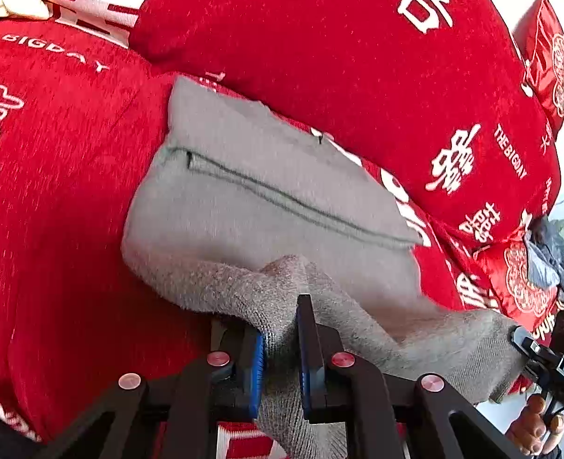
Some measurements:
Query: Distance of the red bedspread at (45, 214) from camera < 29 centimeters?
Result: Yes
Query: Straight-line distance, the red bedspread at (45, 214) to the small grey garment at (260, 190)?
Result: 22.2 centimeters
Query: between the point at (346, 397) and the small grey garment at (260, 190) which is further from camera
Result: The small grey garment at (260, 190)
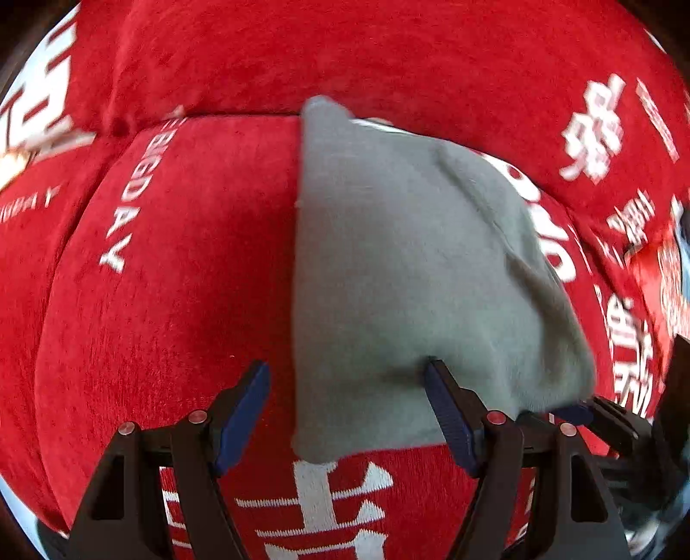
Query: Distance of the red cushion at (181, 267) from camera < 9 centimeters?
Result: No
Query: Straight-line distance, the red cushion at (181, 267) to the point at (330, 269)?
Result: 11.0 centimeters
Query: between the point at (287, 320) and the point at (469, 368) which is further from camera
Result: The point at (287, 320)
